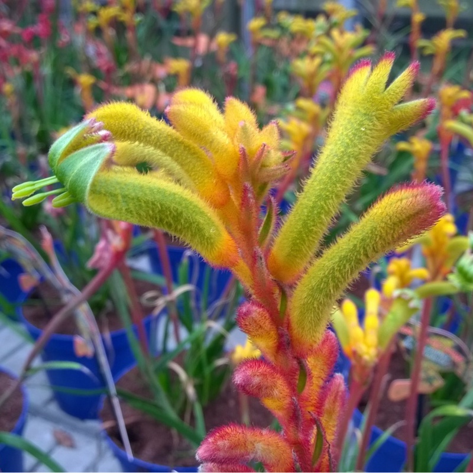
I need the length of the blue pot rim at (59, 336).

16.1 cm

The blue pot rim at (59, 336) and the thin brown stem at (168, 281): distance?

20.9 cm

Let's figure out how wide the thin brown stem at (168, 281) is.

0.6 cm

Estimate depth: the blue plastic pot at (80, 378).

89.1 cm

